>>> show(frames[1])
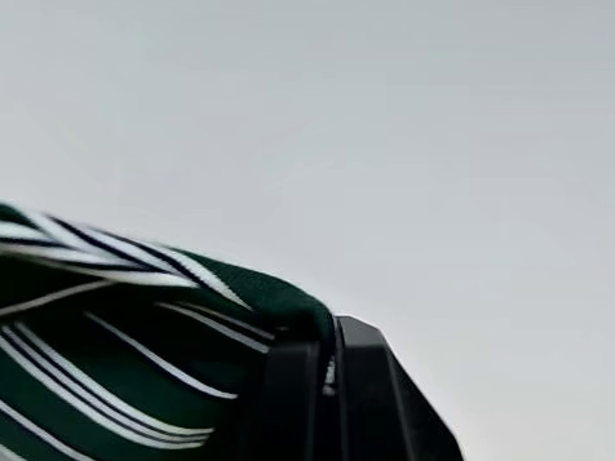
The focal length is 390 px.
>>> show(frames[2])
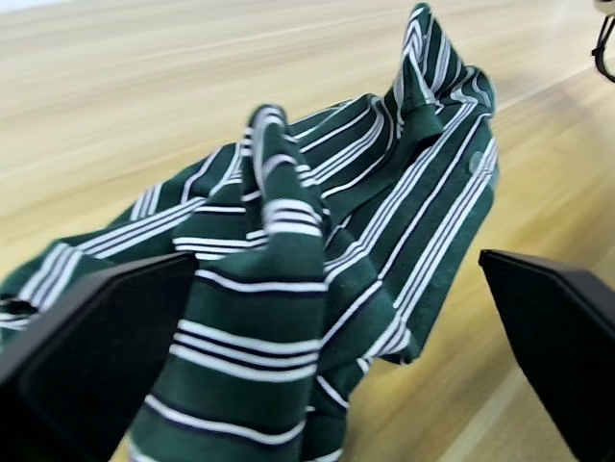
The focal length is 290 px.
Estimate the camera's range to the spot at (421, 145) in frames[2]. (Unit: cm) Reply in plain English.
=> I'd estimate 21.8 cm.
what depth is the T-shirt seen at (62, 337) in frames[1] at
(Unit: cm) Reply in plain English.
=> 9.9 cm.
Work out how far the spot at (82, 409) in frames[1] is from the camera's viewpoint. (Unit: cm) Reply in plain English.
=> Roughly 10.0 cm from the viewpoint.
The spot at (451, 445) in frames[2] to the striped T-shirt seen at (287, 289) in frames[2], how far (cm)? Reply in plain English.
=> My estimate is 8.9 cm.
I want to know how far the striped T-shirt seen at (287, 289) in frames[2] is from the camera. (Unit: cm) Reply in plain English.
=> About 11.1 cm from the camera.
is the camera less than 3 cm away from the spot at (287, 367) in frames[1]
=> No
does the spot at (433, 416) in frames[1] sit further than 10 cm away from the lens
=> No
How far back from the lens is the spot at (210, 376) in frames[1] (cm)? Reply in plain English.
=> Roughly 9.2 cm.
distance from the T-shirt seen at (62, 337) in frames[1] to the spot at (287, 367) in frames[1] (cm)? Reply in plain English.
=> Around 6.4 cm.
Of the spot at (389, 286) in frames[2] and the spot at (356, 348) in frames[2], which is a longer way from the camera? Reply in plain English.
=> The spot at (389, 286) in frames[2] is further away.
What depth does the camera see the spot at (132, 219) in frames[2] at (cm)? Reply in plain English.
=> Approximately 18.0 cm.
